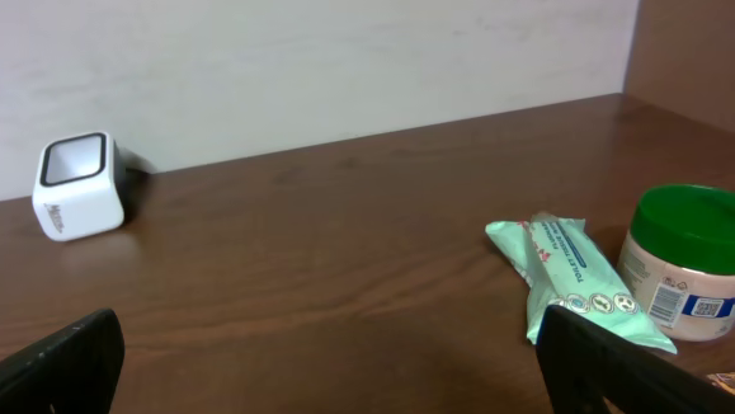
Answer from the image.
### Relative to the hand, does the green round cap fall on the left or right?
right

### you're the gripper. is the green packet less than 0.17 metres from your fingertips?
no

### Please estimate how far the green round cap lies ahead of the gripper tips along its pointing axis.
0.149 metres

